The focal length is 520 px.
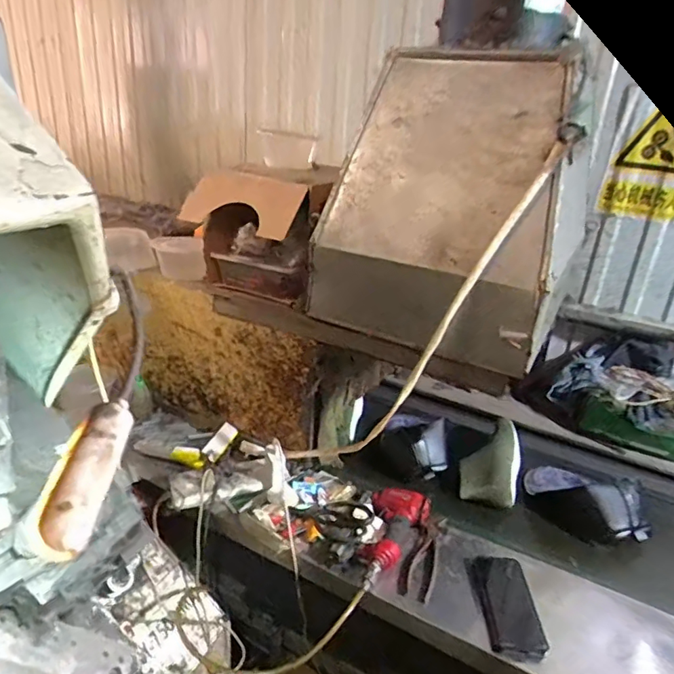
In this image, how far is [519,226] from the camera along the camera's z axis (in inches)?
33.85

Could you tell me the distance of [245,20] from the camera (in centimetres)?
156.2

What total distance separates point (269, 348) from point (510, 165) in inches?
22.96

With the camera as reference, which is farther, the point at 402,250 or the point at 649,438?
the point at 649,438

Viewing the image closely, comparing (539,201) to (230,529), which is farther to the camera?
(230,529)

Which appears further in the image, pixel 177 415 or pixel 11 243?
pixel 177 415

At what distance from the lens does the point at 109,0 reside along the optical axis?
1.78m

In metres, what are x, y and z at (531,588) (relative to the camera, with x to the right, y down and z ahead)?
(0.332, 0.428, 0.878)

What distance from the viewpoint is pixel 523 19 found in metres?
0.86

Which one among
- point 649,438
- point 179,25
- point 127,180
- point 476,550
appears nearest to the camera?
point 476,550

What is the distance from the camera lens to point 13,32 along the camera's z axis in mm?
2055

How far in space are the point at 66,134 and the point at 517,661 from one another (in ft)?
7.85

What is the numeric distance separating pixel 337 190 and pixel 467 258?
0.27 meters

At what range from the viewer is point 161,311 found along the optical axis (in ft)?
3.87

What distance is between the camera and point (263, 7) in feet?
4.97

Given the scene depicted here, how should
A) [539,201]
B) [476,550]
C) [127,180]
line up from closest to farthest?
[539,201]
[476,550]
[127,180]

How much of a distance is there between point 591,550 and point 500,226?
0.69 metres

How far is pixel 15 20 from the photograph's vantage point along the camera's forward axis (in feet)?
6.65

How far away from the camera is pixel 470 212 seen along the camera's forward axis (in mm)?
888

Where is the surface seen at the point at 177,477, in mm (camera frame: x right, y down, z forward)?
(-331, 290, 1068)

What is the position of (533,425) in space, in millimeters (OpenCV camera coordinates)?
(517, 233, 1357)

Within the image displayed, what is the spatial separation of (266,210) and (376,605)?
2.394 feet

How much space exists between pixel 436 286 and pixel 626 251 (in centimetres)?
67.0
